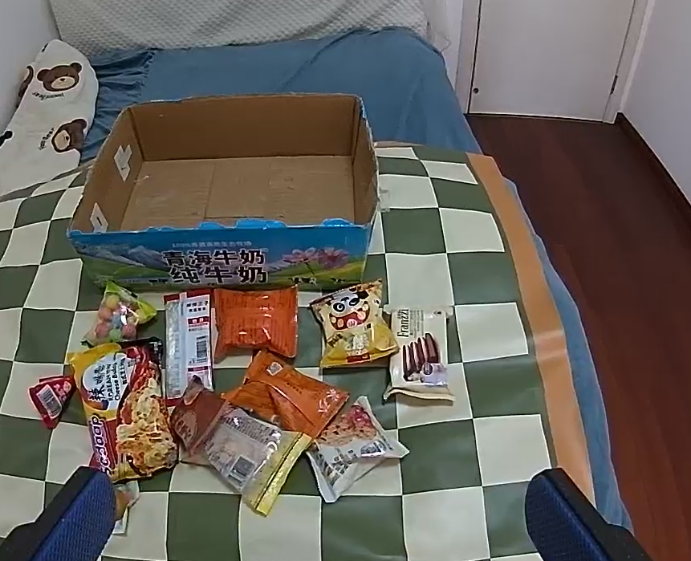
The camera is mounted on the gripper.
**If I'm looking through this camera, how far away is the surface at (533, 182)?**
about 184.1 cm

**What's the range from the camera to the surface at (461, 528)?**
about 39.5 cm

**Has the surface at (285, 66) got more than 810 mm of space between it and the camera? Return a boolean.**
true

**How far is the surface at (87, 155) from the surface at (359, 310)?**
about 123.5 cm

